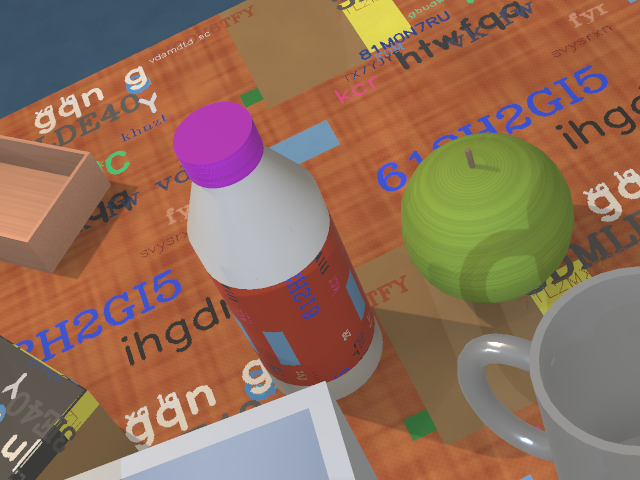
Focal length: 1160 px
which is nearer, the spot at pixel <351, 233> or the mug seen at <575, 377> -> the mug seen at <575, 377>
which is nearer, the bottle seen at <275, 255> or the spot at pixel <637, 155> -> the bottle seen at <275, 255>
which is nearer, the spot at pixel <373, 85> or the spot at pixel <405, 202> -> the spot at pixel <405, 202>
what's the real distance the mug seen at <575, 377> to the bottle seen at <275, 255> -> about 12 cm
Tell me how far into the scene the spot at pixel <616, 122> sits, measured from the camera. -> about 55 cm
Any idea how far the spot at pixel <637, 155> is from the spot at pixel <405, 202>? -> about 12 cm
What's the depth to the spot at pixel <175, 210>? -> about 60 cm
